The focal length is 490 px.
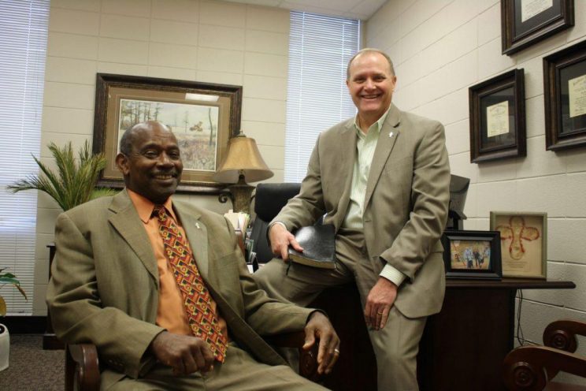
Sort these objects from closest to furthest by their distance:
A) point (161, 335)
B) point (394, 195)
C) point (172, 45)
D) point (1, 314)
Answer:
point (161, 335) < point (394, 195) < point (1, 314) < point (172, 45)

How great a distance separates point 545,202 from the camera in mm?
2453

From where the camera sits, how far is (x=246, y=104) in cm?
440

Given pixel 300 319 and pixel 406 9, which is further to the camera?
pixel 406 9

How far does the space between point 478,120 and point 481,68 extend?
31 centimetres

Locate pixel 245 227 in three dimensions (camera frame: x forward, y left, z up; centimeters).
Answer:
(359, 35, -24)

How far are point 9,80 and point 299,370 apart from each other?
389 cm

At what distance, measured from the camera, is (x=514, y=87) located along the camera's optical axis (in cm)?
262

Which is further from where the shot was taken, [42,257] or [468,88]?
[42,257]

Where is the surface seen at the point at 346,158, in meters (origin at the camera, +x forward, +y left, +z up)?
(1.93, -0.21, 0.14)

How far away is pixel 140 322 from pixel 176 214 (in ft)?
1.51

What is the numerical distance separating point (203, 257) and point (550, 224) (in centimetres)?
178

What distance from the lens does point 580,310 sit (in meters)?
2.24

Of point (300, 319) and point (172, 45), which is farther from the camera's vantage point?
point (172, 45)

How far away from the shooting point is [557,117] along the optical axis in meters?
2.34

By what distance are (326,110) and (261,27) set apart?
97 centimetres

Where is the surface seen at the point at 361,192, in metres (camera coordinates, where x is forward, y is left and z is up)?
(1.87, -0.26, 0.01)

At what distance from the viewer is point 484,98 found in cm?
290

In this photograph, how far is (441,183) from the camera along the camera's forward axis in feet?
5.68

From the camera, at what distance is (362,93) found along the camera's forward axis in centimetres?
191

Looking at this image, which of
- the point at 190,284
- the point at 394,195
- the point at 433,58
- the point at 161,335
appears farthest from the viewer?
the point at 433,58

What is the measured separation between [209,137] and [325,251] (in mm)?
2741

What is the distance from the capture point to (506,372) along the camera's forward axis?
1318 millimetres
